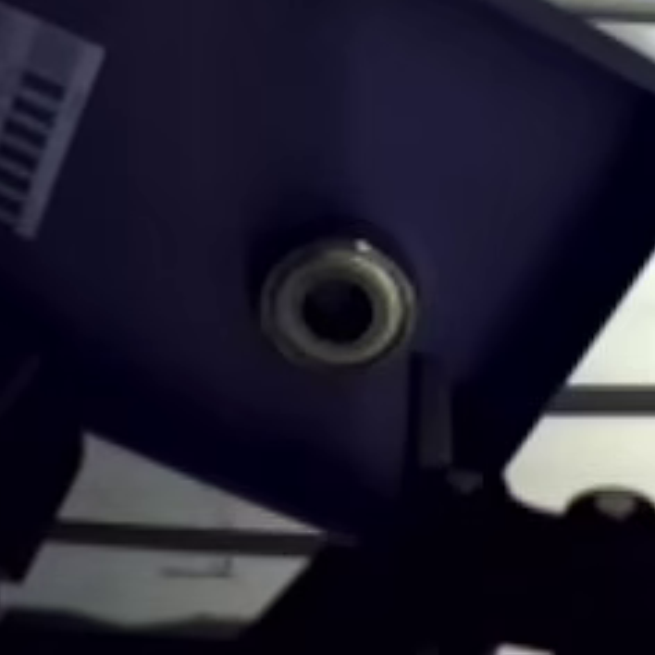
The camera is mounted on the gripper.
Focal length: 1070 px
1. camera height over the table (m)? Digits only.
0.219
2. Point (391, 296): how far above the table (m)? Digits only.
0.016
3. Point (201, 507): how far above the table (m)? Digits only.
0.000
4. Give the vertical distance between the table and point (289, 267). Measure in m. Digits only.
0.016
